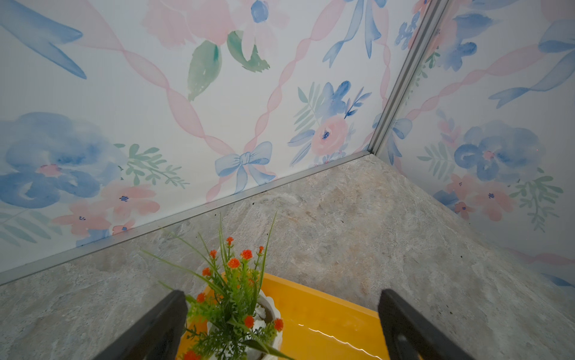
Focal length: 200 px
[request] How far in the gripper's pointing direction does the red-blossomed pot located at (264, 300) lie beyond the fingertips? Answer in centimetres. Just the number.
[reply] 10.2
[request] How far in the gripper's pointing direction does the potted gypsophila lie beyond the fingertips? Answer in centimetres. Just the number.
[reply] 5.7
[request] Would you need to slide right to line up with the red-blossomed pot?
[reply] no
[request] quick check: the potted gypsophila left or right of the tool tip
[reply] left
